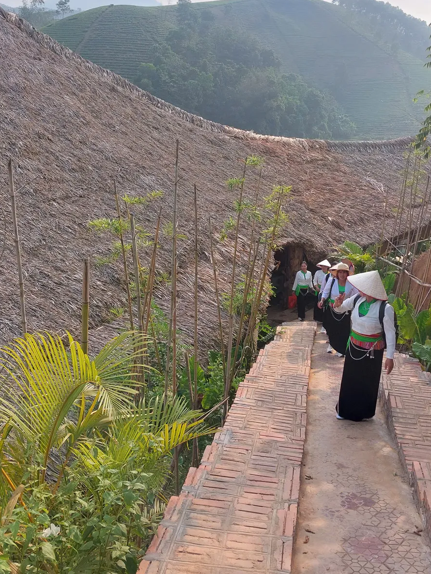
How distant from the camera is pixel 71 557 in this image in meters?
2.14

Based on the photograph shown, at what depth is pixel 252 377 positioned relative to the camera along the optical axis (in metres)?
4.34

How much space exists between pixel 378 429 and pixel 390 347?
0.62 m

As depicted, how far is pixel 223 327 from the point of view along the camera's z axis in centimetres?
634

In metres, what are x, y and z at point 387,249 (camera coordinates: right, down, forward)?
(3.18, -0.71, 9.84)

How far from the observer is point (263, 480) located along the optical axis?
281cm

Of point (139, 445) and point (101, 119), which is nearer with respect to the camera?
point (139, 445)

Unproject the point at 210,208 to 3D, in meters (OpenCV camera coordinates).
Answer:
(-0.08, -1.24, 8.33)

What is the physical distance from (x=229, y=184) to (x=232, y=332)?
1.72 meters

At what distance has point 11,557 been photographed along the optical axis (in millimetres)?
2096

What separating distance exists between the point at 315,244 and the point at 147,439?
22.7 feet

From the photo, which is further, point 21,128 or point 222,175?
point 222,175

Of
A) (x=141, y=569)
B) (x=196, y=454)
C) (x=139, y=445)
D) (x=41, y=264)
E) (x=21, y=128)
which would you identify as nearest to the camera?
(x=141, y=569)

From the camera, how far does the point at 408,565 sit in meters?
2.42

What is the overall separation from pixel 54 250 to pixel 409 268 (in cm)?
468

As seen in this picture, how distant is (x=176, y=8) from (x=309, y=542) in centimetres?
4924

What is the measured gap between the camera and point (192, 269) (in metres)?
6.81

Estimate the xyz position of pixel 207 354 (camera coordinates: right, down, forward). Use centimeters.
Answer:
(-9, 76, 616)

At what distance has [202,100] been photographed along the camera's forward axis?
26.7 m

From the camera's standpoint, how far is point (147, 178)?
826 centimetres

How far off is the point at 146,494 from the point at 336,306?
116 inches

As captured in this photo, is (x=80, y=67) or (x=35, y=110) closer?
(x=35, y=110)

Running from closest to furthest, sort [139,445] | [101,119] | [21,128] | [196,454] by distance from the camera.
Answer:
[139,445] → [196,454] → [21,128] → [101,119]
